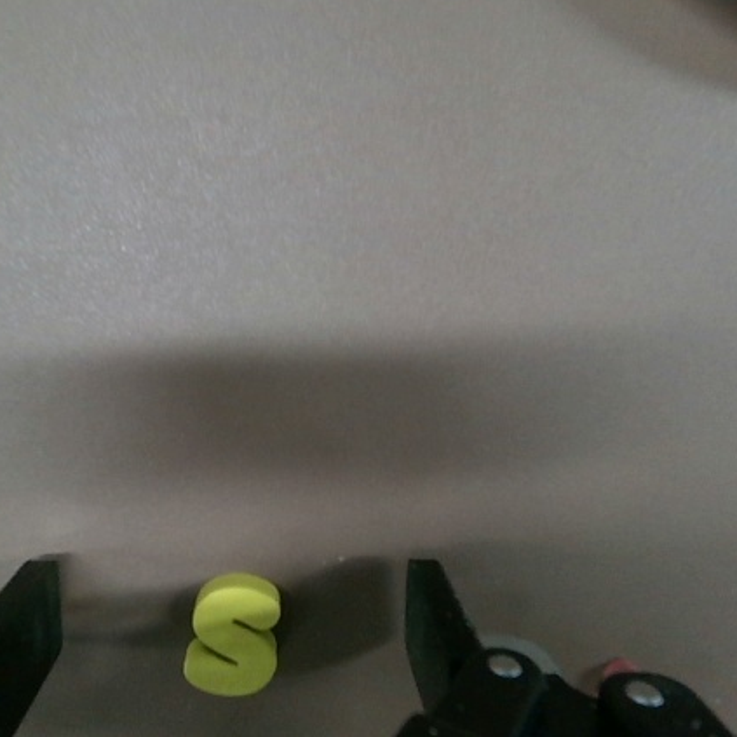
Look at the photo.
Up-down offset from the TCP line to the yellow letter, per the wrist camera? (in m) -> 0.007 down
